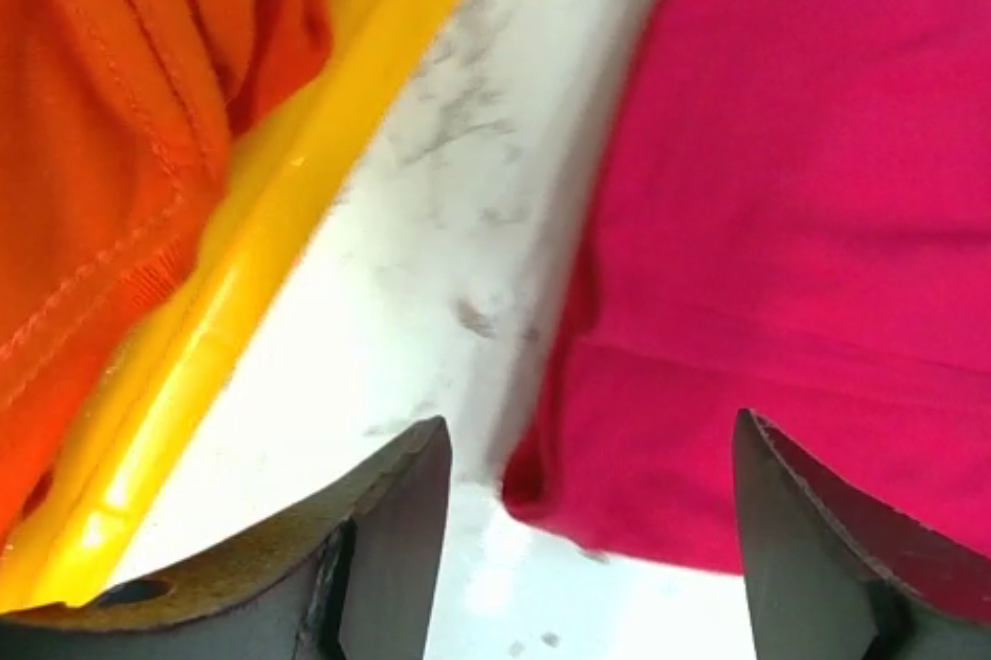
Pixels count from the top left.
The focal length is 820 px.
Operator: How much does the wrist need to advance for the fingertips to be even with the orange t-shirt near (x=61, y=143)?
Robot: 2.2 centimeters
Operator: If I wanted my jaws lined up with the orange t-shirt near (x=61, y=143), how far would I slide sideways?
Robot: left: 8.0 centimeters
